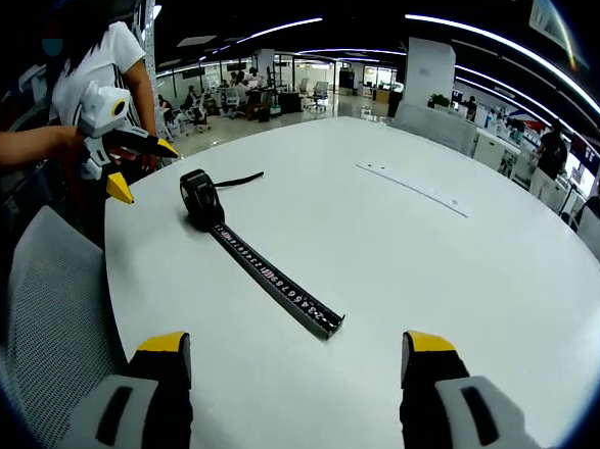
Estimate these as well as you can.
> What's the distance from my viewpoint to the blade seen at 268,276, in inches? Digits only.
9.7
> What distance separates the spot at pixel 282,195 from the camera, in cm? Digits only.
40.3
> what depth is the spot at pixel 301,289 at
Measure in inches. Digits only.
9.0
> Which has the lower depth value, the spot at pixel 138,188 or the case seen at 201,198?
case seen at 201,198
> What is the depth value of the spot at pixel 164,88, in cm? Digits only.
417.0
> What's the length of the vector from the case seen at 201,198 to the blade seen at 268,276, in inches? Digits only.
6.2
